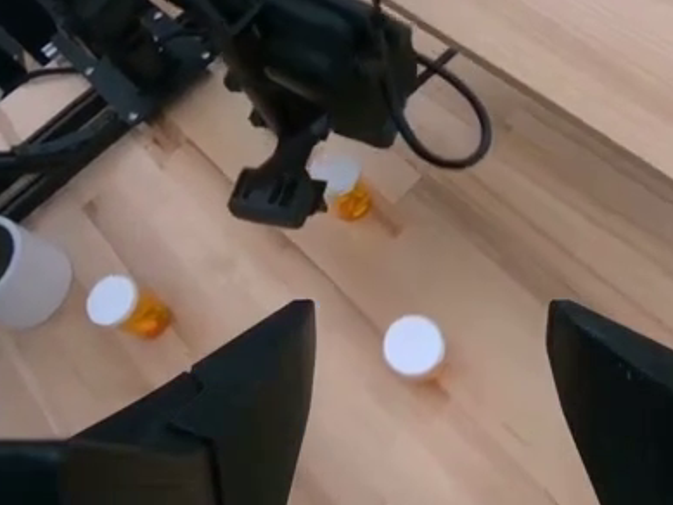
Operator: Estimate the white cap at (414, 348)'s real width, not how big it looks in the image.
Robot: 0.045m
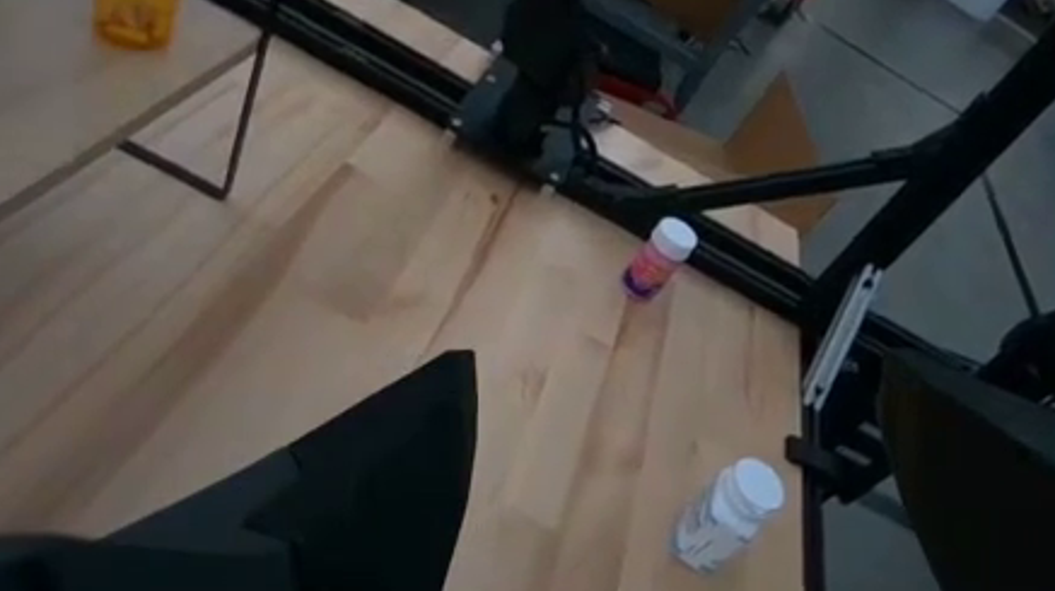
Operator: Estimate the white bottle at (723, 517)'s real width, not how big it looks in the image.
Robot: 0.042m
